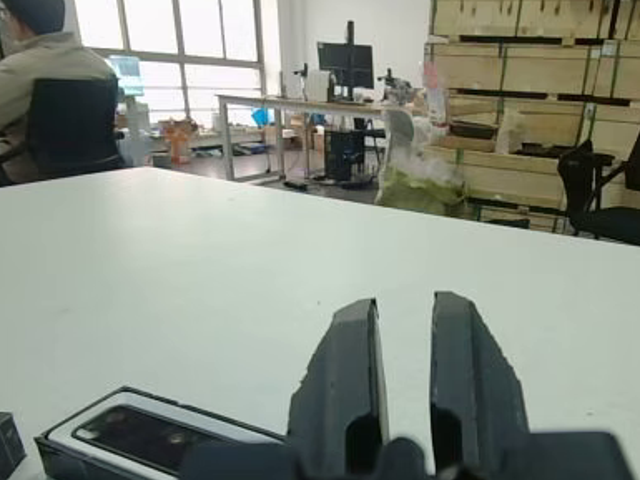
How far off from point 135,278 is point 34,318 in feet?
0.311

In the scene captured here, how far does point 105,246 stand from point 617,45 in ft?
8.678

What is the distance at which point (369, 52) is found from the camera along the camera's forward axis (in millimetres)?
3968

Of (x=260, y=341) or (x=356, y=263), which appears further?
(x=356, y=263)

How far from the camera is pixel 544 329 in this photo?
36.3 cm

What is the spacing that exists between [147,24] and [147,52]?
205 mm

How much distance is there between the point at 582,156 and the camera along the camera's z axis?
85.33 inches

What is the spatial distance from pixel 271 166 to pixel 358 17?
1.415 meters

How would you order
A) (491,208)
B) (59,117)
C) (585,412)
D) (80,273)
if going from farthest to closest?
(491,208)
(59,117)
(80,273)
(585,412)

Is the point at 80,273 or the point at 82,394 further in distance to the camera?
the point at 80,273

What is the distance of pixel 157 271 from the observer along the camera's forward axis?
50.2 cm

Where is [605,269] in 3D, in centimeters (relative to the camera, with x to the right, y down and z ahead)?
(31.1, 2.8, 50.0)

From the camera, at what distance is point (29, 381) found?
316 mm

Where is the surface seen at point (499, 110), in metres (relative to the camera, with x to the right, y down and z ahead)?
(1.038, -0.755, 2.894)

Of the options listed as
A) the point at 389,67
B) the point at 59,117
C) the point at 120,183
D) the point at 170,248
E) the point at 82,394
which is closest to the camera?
the point at 82,394

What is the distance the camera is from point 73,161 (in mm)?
2149

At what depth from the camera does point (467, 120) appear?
9.968 feet

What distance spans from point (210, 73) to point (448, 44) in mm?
2606

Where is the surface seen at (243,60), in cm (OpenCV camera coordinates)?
(-68.0, -166.0, 525.6)

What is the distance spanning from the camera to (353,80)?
12.978 feet

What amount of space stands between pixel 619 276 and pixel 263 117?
14.696 ft

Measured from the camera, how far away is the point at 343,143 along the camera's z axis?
169.25 inches

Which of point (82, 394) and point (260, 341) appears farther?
point (260, 341)
